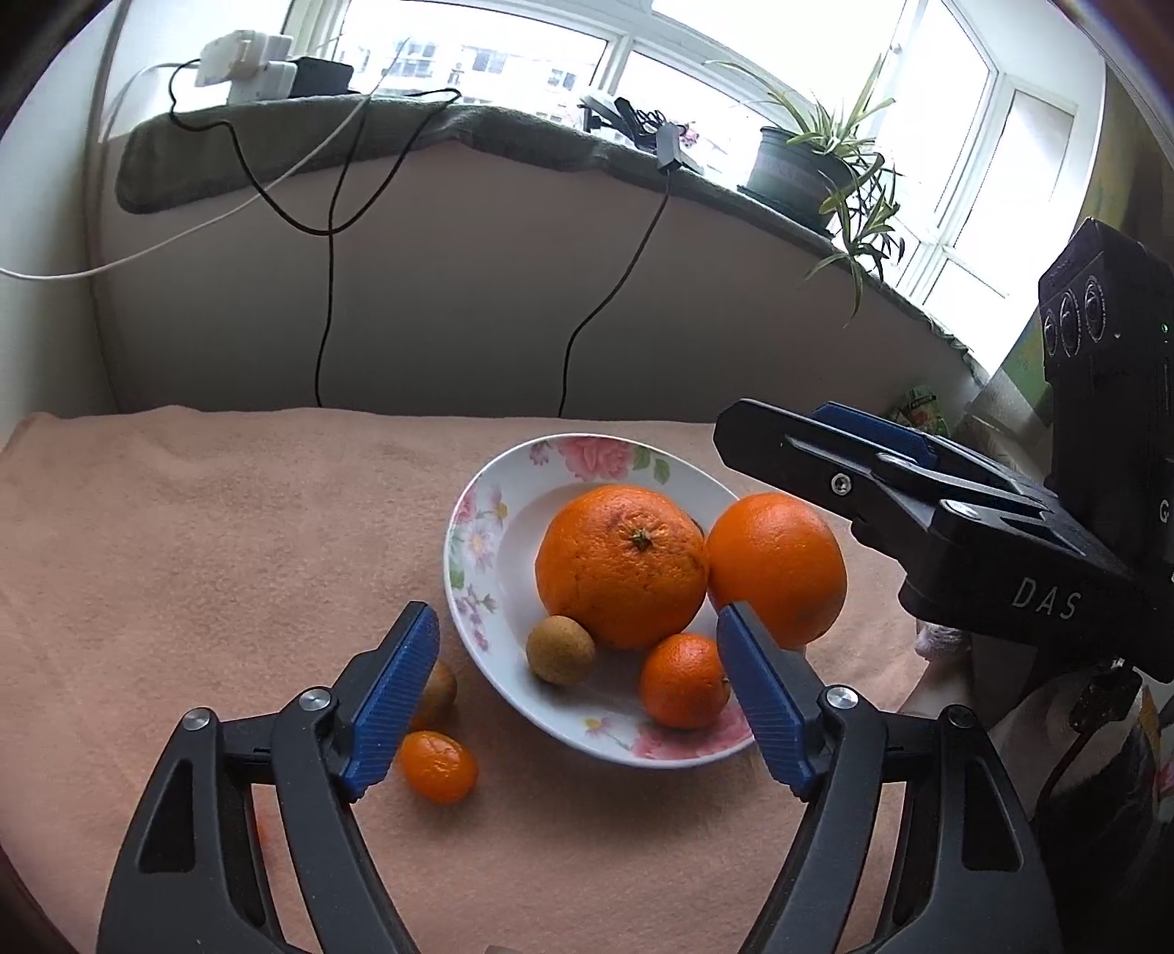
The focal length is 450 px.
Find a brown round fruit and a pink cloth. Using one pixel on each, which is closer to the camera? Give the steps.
Brown round fruit: pixel (560, 650), depth ≈ 15.0 cm
Pink cloth: pixel (287, 505), depth ≈ 19.1 cm
Comparison: 15.0 < 19.1
Closer to the camera: brown round fruit
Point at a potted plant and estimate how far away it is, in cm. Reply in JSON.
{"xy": [841, 170], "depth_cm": 33.1}
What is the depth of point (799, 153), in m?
0.385
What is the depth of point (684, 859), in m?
0.130
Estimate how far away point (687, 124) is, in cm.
84.6
